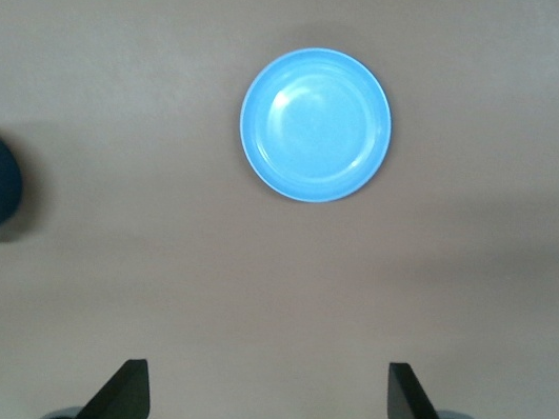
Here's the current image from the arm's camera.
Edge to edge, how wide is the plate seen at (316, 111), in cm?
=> 20.1cm
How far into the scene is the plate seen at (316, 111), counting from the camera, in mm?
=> 552mm
